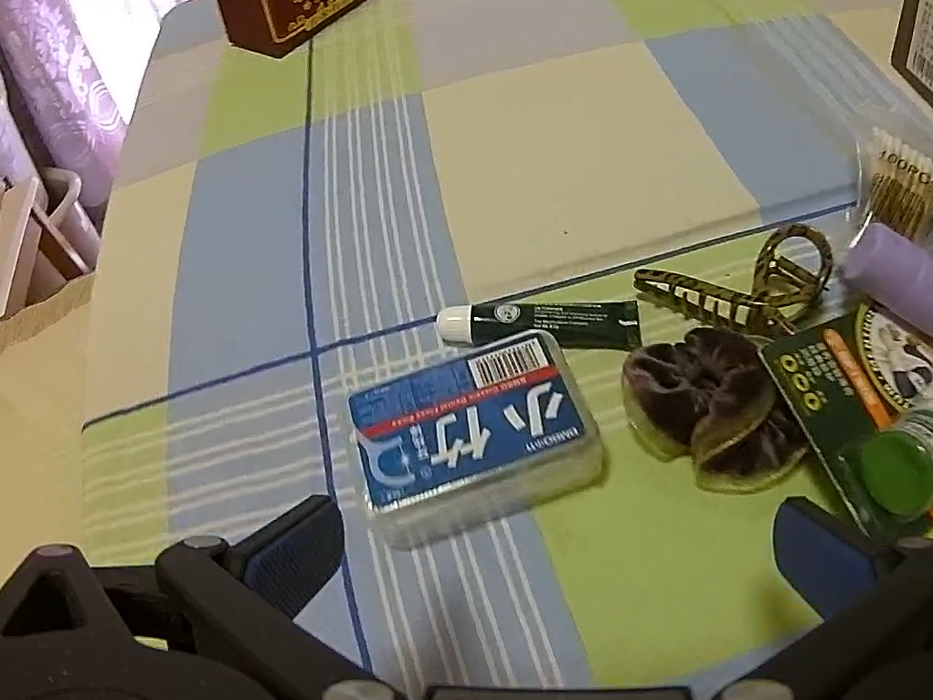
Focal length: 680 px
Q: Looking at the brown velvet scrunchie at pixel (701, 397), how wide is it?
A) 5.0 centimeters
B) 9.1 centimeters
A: A
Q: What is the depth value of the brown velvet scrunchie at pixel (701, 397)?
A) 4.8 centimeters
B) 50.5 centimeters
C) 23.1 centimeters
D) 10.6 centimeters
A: C
